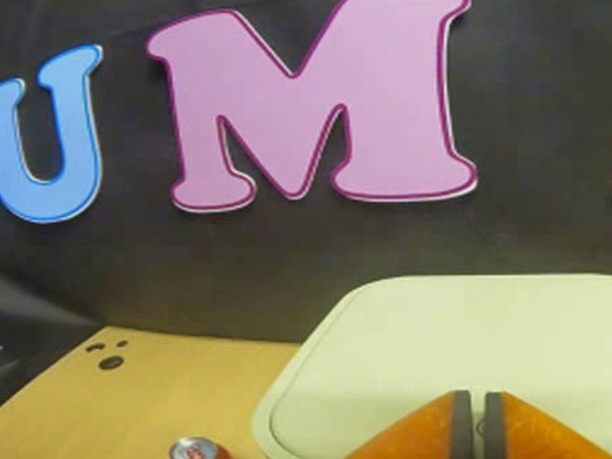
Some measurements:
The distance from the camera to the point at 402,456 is 9.2 centimeters.
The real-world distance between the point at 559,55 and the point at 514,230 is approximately 22.8 centimeters.
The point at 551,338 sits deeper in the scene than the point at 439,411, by 5.5 centimeters.
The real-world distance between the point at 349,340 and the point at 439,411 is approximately 9.8 centimeters.
